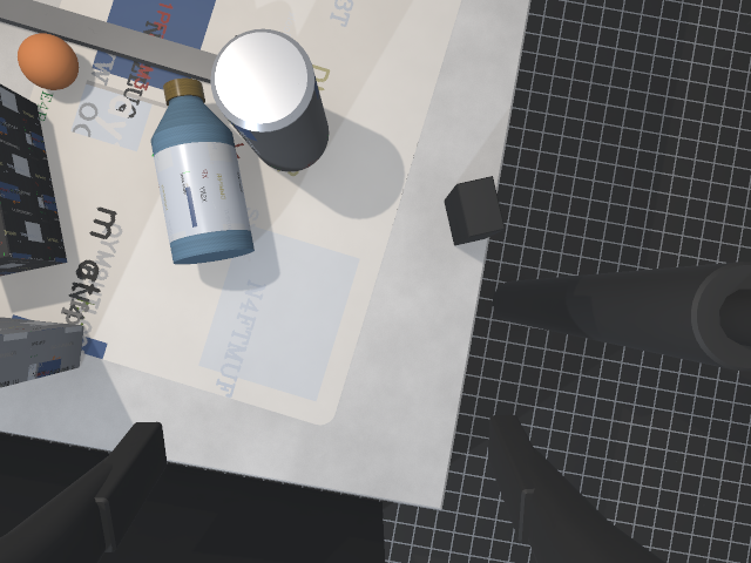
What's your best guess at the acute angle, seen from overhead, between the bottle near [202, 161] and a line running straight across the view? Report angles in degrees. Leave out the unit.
79
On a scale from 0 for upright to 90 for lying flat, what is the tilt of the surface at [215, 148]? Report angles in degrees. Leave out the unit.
46
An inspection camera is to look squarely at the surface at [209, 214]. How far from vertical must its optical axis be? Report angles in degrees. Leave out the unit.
19
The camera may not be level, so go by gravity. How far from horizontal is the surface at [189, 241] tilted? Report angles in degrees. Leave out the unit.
15
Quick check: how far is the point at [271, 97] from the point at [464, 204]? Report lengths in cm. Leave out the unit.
15.1
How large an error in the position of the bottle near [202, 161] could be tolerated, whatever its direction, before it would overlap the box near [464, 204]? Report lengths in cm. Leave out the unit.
16.0
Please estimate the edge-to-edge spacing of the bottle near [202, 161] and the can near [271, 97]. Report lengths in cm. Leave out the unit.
1.0
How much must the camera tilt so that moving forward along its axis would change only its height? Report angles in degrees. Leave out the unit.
1
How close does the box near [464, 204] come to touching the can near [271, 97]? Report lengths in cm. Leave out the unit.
10.9
